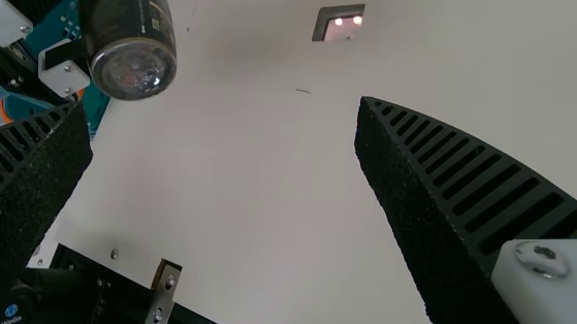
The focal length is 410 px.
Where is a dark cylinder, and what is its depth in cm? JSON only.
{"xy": [124, 12], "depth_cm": 29.0}
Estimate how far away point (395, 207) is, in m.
0.097
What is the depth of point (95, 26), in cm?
29.1
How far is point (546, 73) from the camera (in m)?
0.364
